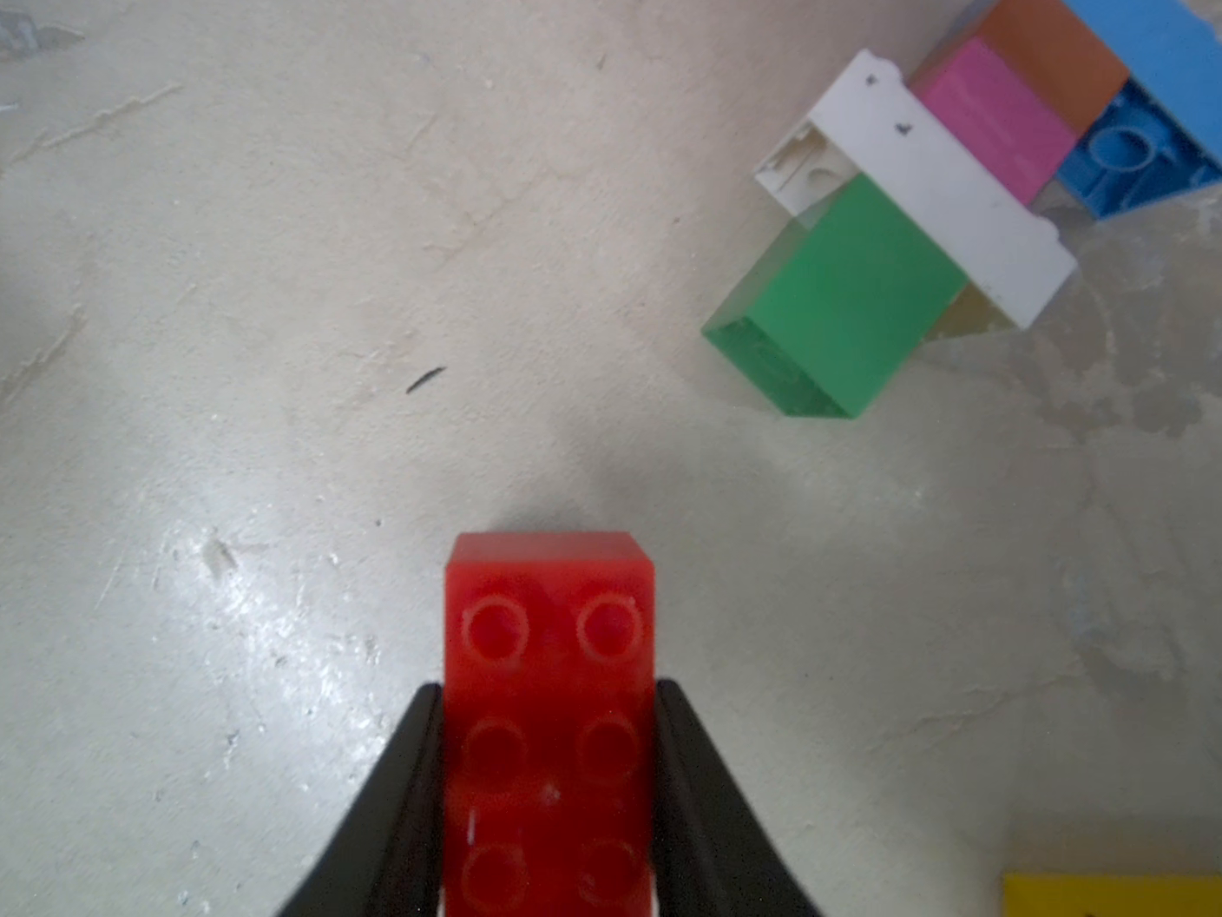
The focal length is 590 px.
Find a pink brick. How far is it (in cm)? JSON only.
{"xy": [974, 94], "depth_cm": 12.5}
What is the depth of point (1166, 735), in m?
0.16
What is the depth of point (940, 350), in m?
0.16
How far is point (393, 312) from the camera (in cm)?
15.0
